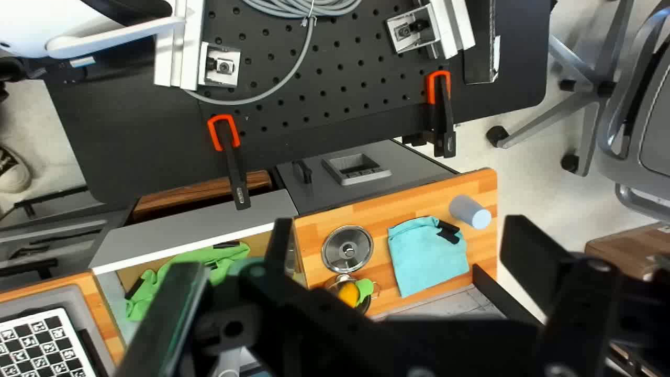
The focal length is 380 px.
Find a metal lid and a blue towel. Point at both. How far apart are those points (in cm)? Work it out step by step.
Metal lid: at (347, 245), depth: about 70.6 cm
Blue towel: at (429, 259), depth: about 76.0 cm
Offset across the image: about 16.7 cm
Depth offset = 76.0 - 70.6 = 5.4 cm
Straight-line distance = sqrt(offset across the image^2 + depth offset^2) = sqrt(16.7^2 + 5.4^2) = 17.6 cm
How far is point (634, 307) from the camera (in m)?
0.11
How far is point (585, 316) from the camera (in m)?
0.09
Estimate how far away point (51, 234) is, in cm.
85.2
